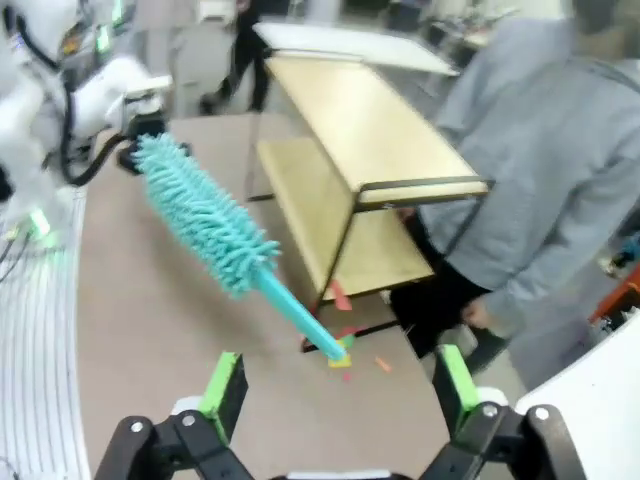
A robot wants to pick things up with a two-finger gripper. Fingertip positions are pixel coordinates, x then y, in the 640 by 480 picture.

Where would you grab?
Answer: [[406, 175], [424, 198]]

